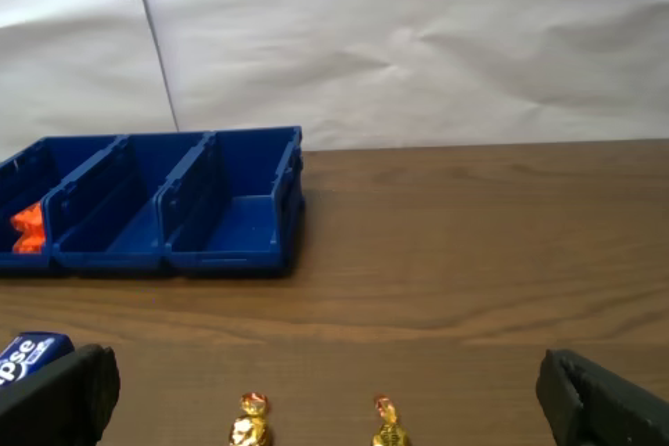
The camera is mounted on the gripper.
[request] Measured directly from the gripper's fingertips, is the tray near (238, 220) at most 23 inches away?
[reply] Yes
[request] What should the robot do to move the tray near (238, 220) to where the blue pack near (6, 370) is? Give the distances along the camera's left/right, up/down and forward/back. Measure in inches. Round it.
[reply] 4 inches to the left / 4 inches down / 7 inches back
